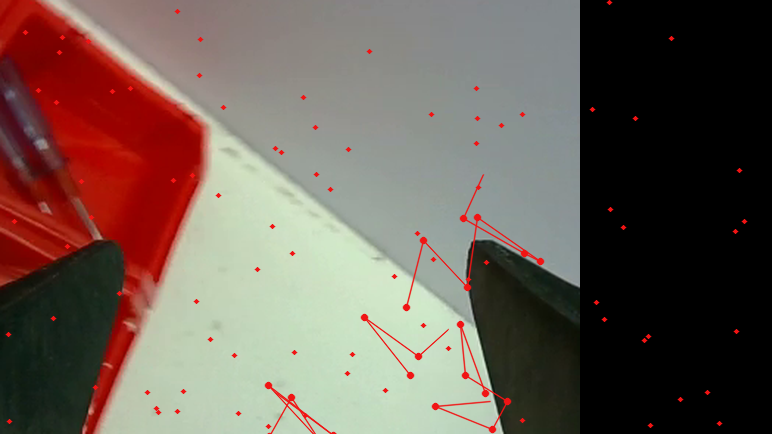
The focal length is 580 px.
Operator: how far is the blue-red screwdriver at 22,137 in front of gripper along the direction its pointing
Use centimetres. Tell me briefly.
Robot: I'd say 17.0 cm.
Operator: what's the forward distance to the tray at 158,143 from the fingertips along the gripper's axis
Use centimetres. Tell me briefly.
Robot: Roughly 20.1 cm ahead of the tips.
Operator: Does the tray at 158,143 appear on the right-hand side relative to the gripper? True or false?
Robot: false
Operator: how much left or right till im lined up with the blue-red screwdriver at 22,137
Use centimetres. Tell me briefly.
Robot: Approximately 17.8 cm to the left.
